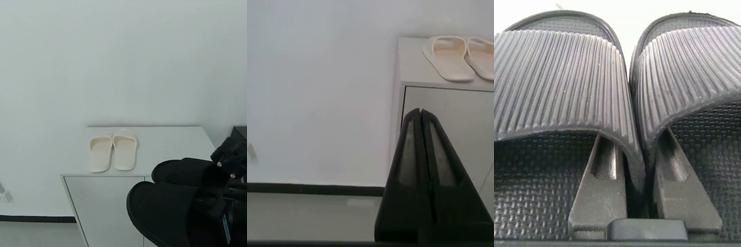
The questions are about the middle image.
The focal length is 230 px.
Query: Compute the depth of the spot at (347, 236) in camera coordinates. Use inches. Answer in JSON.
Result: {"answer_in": 32.1}
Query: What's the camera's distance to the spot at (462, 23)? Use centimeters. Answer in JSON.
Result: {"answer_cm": 54.7}
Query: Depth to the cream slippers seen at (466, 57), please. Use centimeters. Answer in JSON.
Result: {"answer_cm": 41.7}
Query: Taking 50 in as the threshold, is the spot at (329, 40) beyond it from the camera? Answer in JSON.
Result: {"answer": false}
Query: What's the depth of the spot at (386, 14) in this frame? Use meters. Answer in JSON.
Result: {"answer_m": 0.549}
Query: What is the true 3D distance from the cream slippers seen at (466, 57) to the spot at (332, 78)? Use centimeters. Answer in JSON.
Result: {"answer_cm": 37.4}
